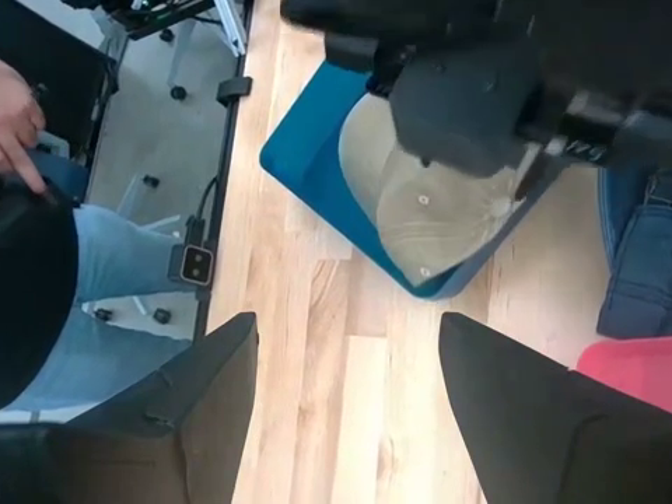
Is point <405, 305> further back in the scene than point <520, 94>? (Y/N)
Y

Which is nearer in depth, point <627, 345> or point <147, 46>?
point <627, 345>

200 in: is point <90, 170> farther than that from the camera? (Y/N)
N

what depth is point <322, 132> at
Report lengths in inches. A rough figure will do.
21 in

